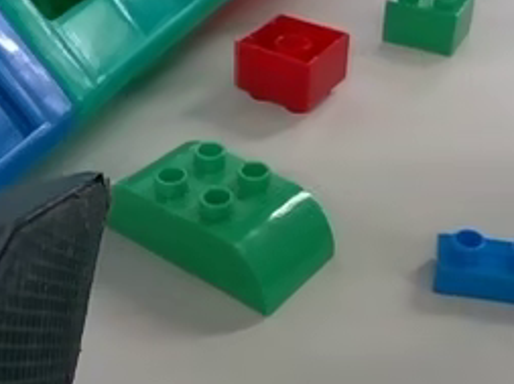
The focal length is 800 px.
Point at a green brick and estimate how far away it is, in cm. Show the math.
Position in the image: (204, 208)
Opposite edges: (192, 272), (255, 163)
Span in pixels = √((255 − 192)² + (272 − 163)²) = 126 px
Actual span ≈ 3.6 cm
Depth = focal length × actual span ÷ span in pixels = 800 × 3.6 ÷ 126 = 22.9 cm
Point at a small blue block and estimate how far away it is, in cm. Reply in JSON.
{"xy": [488, 269], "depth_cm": 21.6}
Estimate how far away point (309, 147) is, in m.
0.280
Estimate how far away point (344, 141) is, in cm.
28.3
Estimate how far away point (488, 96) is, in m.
0.313
